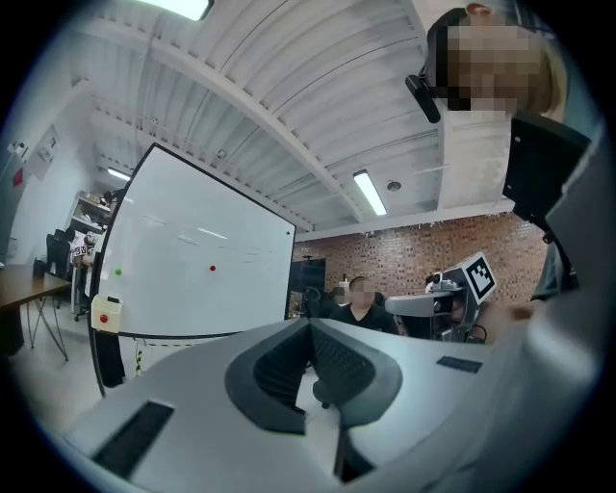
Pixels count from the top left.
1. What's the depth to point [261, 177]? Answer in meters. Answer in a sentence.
From where the picture was taken, point [261, 177] is about 3.170m away.
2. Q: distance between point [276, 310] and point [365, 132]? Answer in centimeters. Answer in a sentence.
Point [365, 132] lies at a distance from point [276, 310] of about 273.3cm.
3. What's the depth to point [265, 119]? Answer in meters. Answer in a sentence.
Seen from the camera, point [265, 119] lies at a depth of 1.576m.
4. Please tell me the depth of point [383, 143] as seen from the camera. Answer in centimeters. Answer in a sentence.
The camera sees point [383, 143] at a depth of 202.2cm.
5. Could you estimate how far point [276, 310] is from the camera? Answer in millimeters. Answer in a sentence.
Point [276, 310] has a depth from the camera of 1307mm.
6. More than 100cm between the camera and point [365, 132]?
yes
